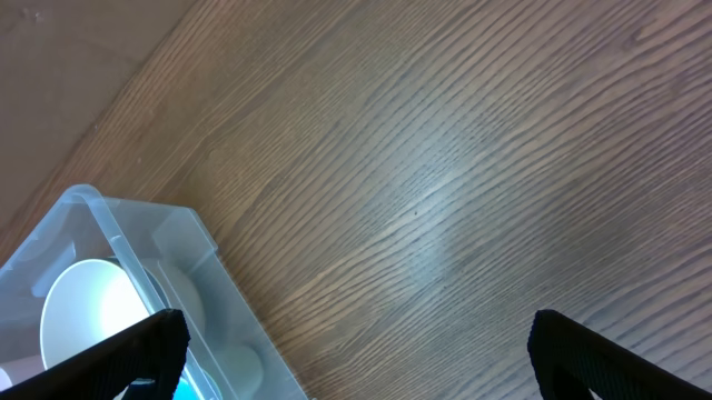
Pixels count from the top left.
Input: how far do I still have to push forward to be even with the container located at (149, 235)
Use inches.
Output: About 9.8 inches
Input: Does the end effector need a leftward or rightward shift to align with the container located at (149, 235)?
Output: Left
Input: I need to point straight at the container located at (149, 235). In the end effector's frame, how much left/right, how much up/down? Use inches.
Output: Left: 8.4 inches / down: 4.7 inches
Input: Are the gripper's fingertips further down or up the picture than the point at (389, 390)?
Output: Up
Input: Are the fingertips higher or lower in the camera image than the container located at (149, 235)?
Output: Lower
